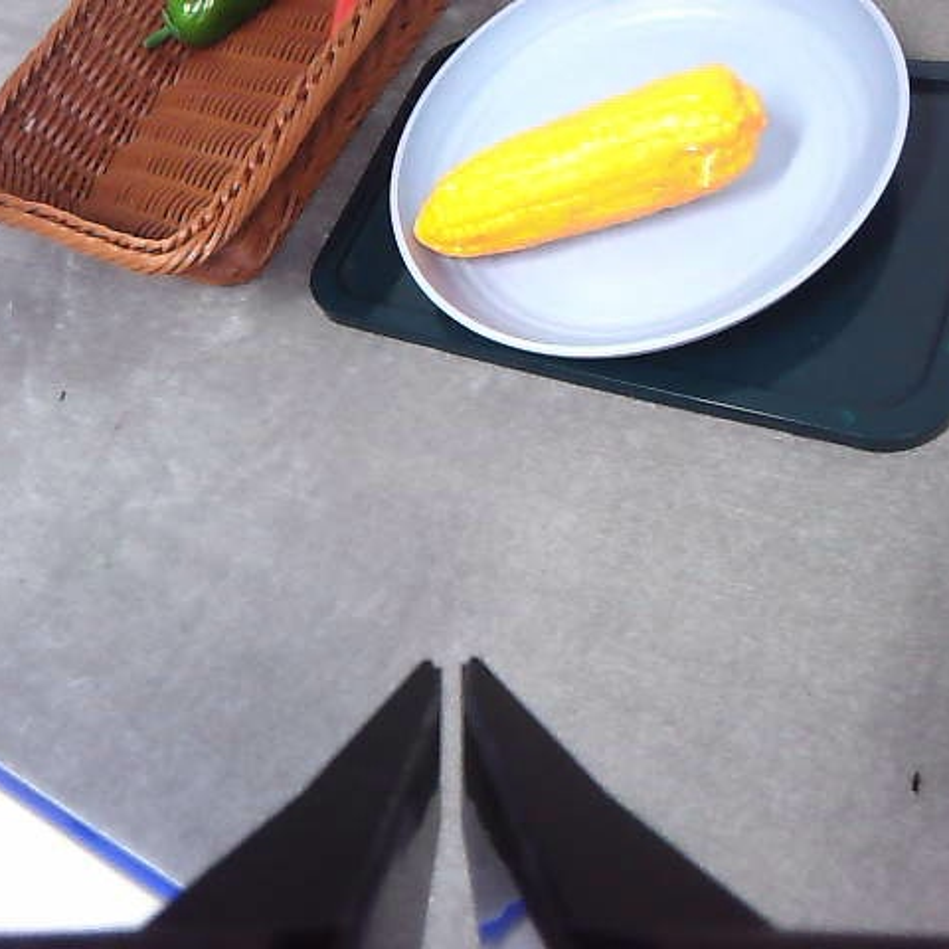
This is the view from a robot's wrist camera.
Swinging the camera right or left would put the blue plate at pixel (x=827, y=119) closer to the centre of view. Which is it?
Right.
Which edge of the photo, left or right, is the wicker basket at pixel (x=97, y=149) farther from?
Right.
